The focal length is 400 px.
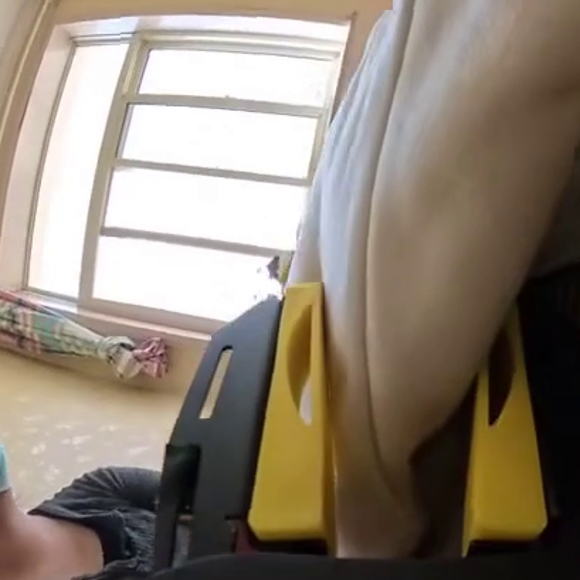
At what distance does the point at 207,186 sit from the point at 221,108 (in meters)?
0.58

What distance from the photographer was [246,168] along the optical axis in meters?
2.75

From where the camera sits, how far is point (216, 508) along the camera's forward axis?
0.07 m

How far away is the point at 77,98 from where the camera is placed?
2971mm

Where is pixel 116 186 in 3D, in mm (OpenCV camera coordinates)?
(-1344, -769, 2916)

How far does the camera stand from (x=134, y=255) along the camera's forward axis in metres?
2.88

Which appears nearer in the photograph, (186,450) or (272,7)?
(186,450)

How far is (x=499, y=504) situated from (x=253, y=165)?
284.9 cm

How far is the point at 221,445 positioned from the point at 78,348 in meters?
3.02

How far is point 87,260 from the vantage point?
2943 millimetres

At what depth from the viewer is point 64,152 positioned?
9.914 feet

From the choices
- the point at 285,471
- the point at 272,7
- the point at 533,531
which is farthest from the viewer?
the point at 272,7

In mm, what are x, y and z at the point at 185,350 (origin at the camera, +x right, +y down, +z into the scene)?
(-716, 400, 2669)

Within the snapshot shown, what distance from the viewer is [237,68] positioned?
273.5 cm

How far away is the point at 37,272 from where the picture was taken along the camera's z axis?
10.088 ft

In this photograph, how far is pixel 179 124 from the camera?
9.259 ft

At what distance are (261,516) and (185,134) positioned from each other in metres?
3.09

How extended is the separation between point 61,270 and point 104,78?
1547mm

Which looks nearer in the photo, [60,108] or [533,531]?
[533,531]

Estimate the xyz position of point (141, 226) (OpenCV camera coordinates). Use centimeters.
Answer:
(-111.1, -46.1, 288.6)

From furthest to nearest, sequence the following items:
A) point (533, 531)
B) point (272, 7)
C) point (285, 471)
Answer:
point (272, 7) > point (285, 471) > point (533, 531)

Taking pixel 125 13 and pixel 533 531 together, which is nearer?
pixel 533 531

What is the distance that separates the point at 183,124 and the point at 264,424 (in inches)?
122.45
